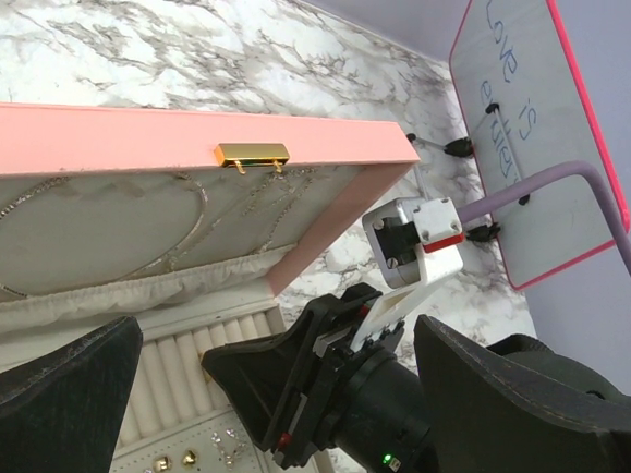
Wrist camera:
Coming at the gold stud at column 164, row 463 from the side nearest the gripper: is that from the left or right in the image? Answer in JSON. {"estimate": "right"}
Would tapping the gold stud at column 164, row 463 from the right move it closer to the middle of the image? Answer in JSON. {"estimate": "no"}
